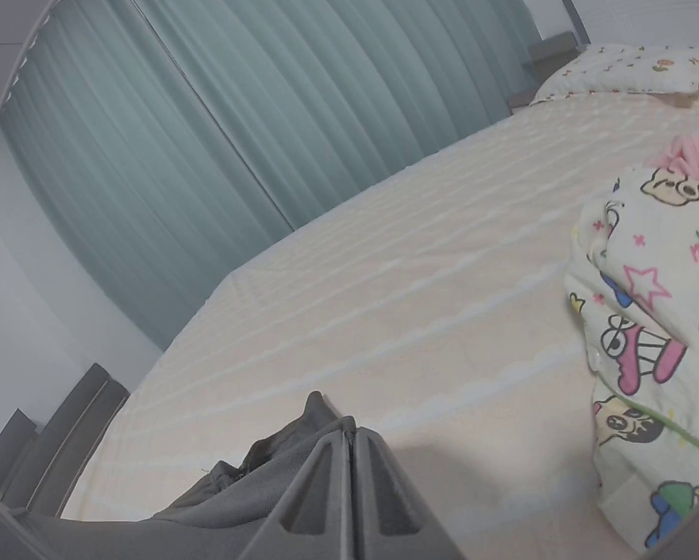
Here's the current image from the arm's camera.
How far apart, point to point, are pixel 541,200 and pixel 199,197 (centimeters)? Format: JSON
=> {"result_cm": 159.5}
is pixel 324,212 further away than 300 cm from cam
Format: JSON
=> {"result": false}
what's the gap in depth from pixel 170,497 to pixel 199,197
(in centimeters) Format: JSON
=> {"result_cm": 116.6}
